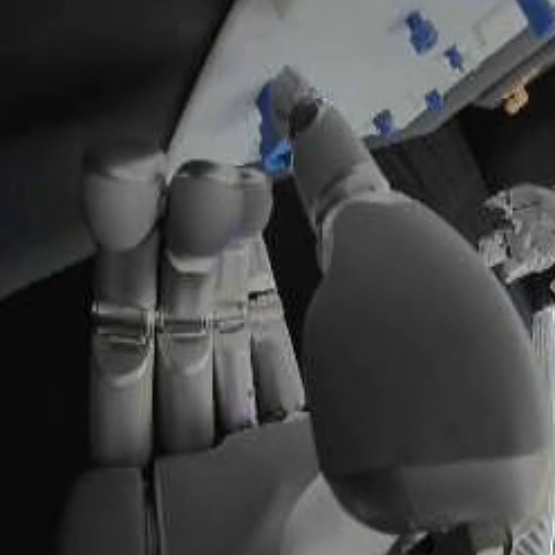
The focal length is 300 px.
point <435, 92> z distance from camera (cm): 30
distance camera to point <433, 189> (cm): 151
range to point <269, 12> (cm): 10
